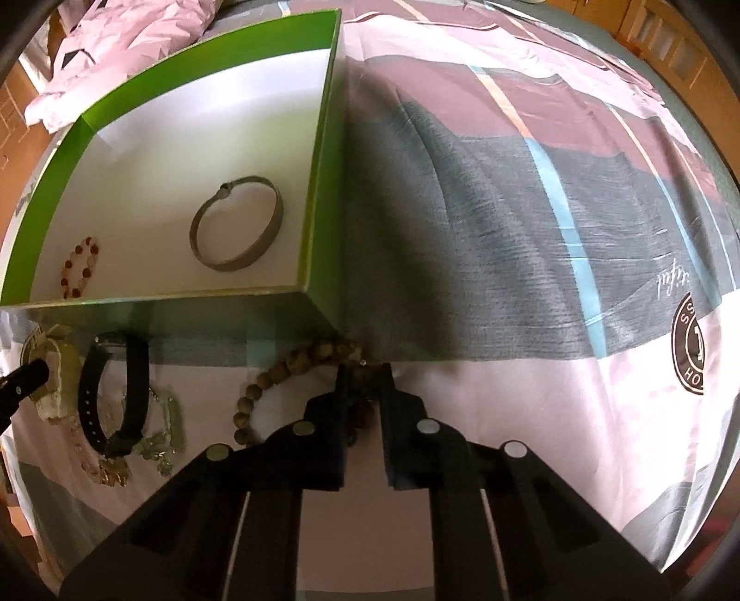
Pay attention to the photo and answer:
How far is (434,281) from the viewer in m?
0.133

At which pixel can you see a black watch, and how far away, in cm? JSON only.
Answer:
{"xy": [133, 371], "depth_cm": 11.0}

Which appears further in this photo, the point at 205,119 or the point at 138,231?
the point at 205,119

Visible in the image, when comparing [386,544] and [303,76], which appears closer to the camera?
[386,544]

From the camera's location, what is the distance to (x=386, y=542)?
3.94 inches

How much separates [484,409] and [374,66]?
10.61 inches

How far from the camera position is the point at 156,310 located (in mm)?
72

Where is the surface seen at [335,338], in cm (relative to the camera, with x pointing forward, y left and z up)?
(12.4, 1.3, -1.6)

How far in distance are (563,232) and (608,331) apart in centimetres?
6.7

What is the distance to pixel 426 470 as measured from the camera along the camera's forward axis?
6.2 cm

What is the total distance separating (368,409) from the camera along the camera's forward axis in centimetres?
11.8

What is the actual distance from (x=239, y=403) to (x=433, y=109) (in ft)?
0.729

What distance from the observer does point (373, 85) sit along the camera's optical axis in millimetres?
168

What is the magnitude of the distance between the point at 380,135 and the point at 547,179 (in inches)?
4.57

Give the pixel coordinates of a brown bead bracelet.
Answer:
[278, 371]

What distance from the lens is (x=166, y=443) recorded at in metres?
0.115

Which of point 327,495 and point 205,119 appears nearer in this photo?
point 327,495

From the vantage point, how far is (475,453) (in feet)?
0.225

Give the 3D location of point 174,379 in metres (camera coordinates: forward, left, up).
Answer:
(0.126, 0.105, -0.042)
